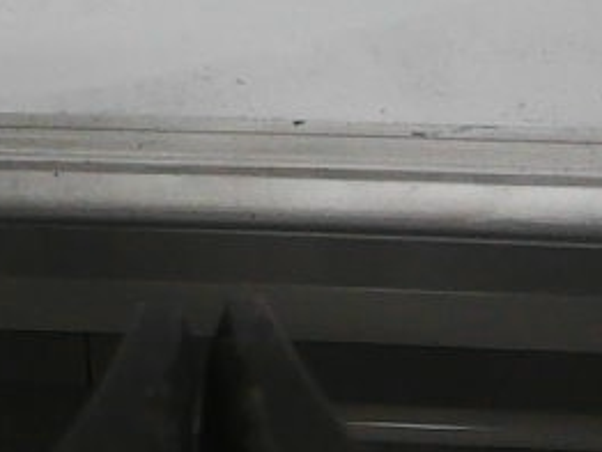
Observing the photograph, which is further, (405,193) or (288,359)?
(405,193)

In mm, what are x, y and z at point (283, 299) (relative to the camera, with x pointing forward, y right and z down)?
(228, -4, 14)

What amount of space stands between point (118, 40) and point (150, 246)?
1.60 inches

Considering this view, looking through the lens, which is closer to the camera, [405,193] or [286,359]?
[286,359]

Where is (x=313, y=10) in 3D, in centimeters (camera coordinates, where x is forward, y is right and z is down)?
(21.8, 0.3, -4.2)

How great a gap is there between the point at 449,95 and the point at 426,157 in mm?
13

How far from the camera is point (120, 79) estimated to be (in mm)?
218

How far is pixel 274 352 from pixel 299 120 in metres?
0.12

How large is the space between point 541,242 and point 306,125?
0.159 feet

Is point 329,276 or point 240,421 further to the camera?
point 329,276

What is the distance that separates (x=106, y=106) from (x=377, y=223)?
2.24 inches

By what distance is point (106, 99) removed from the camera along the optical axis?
8.59 inches

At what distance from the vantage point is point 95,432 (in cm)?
8.7

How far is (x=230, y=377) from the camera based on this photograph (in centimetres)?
9.7

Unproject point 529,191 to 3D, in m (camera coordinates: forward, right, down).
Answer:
(0.216, 0.042, -0.007)

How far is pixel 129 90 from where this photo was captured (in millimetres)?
218

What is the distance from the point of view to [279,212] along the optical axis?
8.50 inches

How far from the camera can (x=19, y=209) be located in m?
0.21

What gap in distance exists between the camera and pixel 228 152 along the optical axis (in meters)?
0.22

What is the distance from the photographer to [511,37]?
21.9 centimetres
